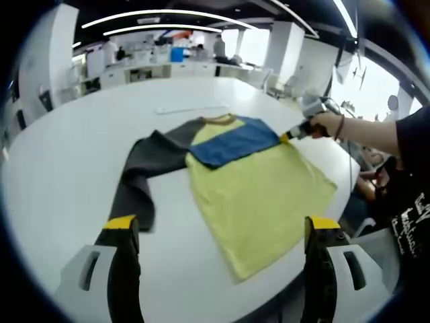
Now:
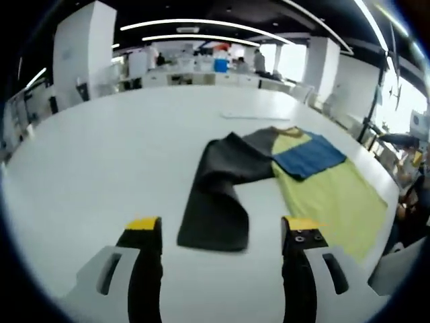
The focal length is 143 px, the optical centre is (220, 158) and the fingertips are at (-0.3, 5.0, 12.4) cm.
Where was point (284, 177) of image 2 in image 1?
[194, 167]
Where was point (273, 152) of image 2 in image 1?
[193, 143]
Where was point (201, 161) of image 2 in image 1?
[126, 160]
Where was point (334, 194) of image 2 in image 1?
[254, 179]
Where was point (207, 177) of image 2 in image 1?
[124, 174]
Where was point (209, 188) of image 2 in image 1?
[127, 183]
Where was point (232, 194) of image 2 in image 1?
[143, 186]
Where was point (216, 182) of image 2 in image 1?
[133, 178]
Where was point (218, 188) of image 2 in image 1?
[132, 183]
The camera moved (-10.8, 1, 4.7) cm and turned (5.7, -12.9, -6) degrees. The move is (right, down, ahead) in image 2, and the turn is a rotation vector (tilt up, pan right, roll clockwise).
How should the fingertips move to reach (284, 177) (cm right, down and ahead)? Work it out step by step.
Match in image 1: (194, 167)
Lens distortion: too large to triangulate
Depth by eye ≈ 24.0 cm
Right of the camera ≈ 11.7 cm
Down from the camera ≈ 3.6 cm
Offset = (right, down, depth) - fingertips = (11.7, 3.6, 24.0) - (-0.3, 5.0, 12.4) = (12.0, -1.4, 11.6) cm
If I closed now, would that point be between the fingertips? no
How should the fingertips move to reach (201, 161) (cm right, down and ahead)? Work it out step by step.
Match in image 1: (126, 160)
Lens distortion: too large to triangulate
Depth by eye ≈ 25.3 cm
Right of the camera ≈ -3.4 cm
Down from the camera ≈ 0.7 cm
Offset = (right, down, depth) - fingertips = (-3.4, 0.7, 25.3) - (-0.3, 5.0, 12.4) = (-3.1, -4.3, 12.9) cm
If I closed now, would that point be between the fingertips? no
